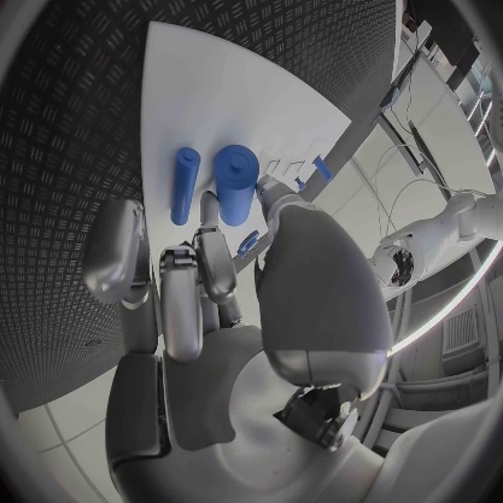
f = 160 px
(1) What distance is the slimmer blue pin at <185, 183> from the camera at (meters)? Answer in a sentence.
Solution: The depth is 0.089m.
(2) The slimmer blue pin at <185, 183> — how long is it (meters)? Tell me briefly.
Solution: Roughly 0.047m.
